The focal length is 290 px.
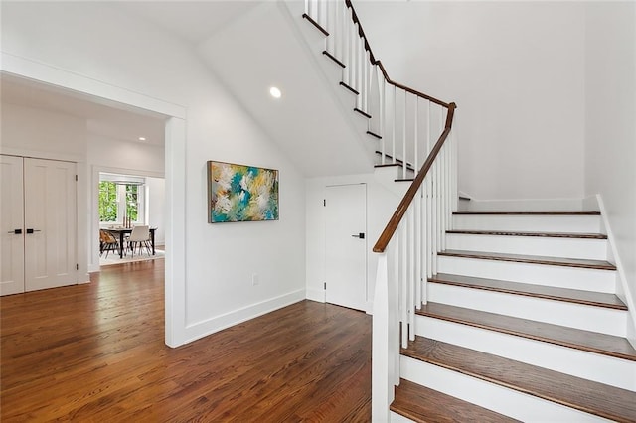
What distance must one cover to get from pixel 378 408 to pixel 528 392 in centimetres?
77

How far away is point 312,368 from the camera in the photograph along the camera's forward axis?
247 centimetres

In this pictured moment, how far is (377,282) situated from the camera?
67.8 inches

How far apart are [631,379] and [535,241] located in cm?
107

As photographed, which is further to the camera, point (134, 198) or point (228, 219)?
point (134, 198)

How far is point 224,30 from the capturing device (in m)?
2.76

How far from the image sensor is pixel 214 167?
10.4 ft

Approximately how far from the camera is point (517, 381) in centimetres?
154

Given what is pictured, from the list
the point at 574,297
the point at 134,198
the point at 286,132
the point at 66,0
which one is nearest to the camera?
the point at 574,297

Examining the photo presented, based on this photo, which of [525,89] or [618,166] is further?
[525,89]

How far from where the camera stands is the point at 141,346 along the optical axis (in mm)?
2867

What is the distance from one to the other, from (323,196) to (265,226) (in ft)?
3.21

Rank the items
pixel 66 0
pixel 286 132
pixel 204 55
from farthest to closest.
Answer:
pixel 286 132 > pixel 204 55 > pixel 66 0

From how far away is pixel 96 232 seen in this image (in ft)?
20.5

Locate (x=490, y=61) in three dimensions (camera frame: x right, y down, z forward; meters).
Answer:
(2.15, -1.88, 3.67)

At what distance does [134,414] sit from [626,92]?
373cm

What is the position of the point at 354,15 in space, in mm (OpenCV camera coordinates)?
(383, -2071, 3107)

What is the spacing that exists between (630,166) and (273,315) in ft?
11.5

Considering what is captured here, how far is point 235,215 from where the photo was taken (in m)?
3.41

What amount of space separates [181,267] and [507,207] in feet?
12.7

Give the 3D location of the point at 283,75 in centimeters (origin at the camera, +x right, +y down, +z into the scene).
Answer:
(-34, -133, 289)

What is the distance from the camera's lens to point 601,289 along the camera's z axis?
1927 millimetres
